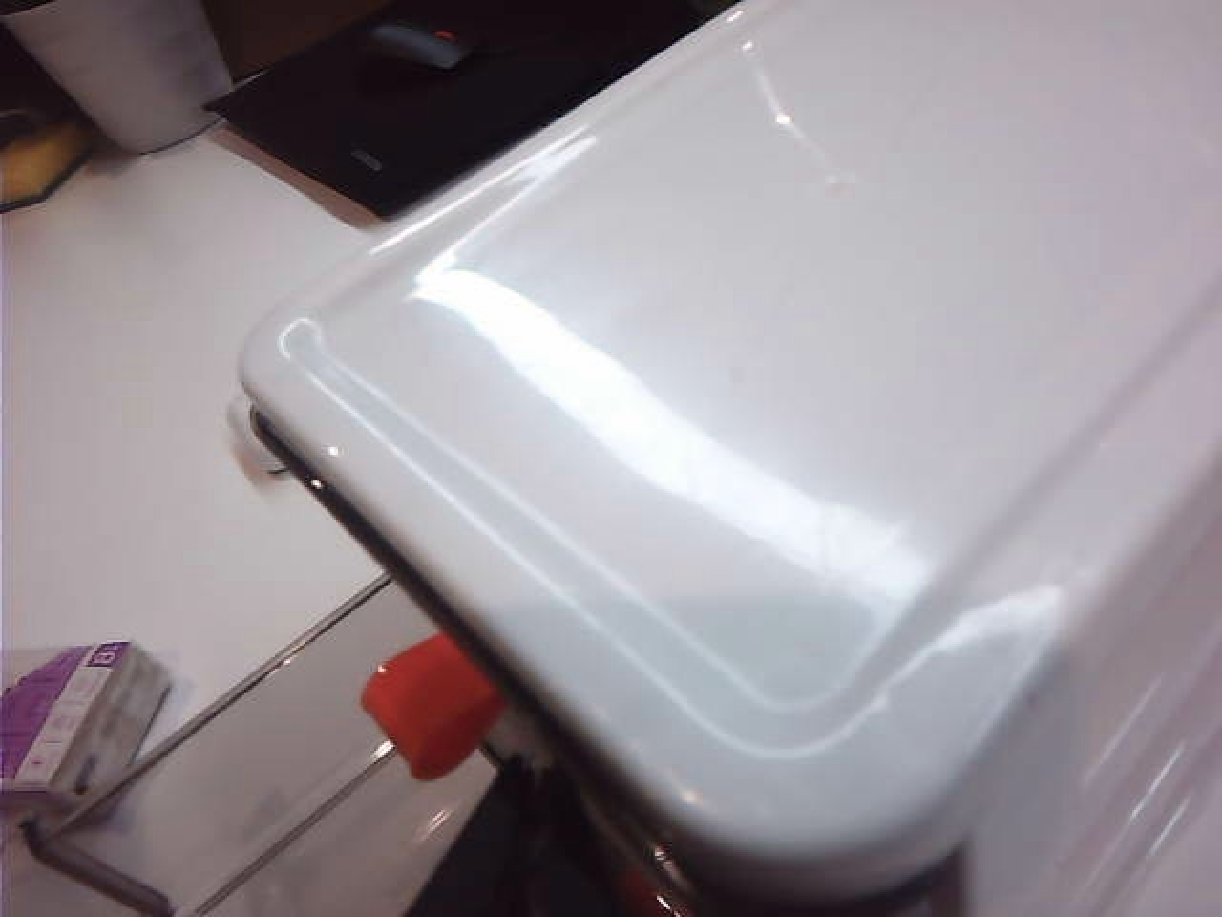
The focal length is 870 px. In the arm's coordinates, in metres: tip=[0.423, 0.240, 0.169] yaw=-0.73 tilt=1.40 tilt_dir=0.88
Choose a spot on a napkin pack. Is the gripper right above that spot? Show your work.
Napkin pack: at (75, 711)
Going straight down, the gripper lands at: (540, 793)
Error right in the image ≈ -0.202 m
Error up in the image ≈ 0.108 m
Image right, in the arm's axes = (cos(yaw), sin(yaw)) = (cos(-0.73), sin(-0.73)) = (0.745, -0.667)
Image up, in the arm's axes = (-sin(yaw), cos(yaw)) = (0.667, 0.745)
Move = error right × image right + error up × image up = -0.202 × (0.745, -0.667) + 0.108 × (0.667, 0.745) = (-0.078, 0.215) m
New position = tip + move = (0.423, 0.240) + (-0.078, 0.215) = (0.345, 0.455) m
Distance to move = √((-0.078)² + 0.215²) = 0.229 m
Lined up (within 0.02 m)? 0.229 ≥ 0.02, so no
